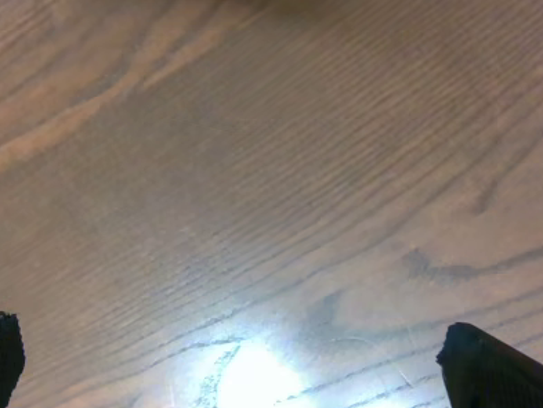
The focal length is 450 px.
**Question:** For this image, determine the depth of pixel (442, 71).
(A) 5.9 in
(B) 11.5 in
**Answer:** (B) 11.5 in

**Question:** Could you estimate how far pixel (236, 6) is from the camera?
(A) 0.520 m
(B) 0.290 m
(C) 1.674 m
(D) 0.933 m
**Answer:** (B) 0.290 m

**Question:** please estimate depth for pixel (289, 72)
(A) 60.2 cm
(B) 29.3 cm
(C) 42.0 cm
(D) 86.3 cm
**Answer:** (B) 29.3 cm

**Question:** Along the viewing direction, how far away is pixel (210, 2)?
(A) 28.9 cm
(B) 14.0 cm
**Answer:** (A) 28.9 cm

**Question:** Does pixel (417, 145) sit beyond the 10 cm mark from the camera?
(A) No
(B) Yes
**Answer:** (B) Yes

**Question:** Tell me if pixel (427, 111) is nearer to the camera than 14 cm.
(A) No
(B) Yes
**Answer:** (A) No

